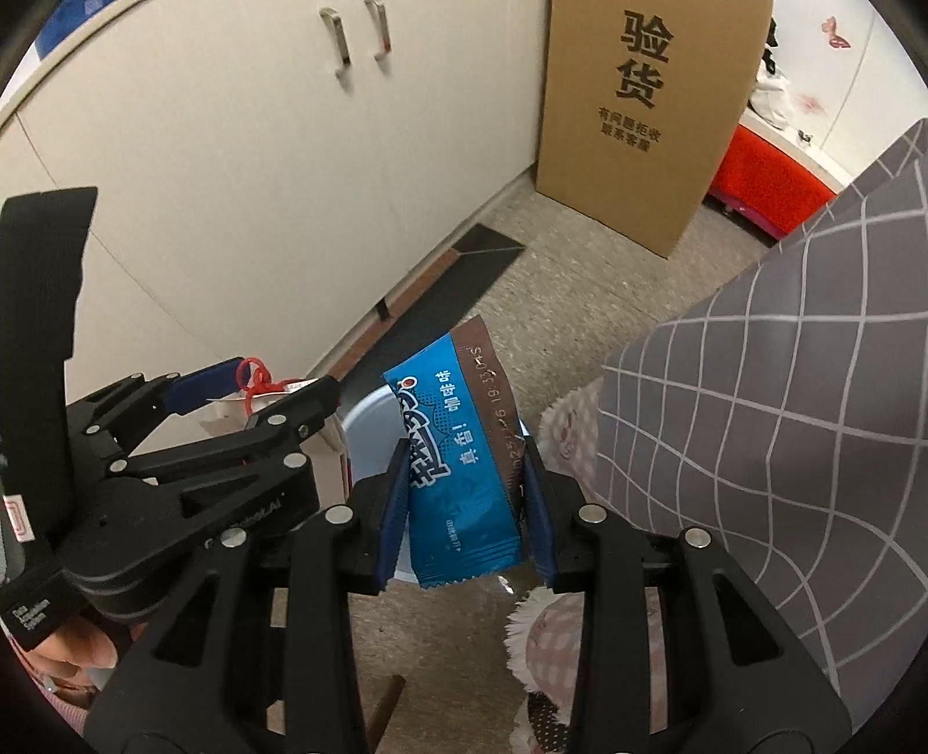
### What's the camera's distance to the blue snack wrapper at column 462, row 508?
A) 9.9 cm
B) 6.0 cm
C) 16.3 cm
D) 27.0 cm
A) 9.9 cm

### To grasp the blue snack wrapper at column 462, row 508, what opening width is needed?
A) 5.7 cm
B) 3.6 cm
B) 3.6 cm

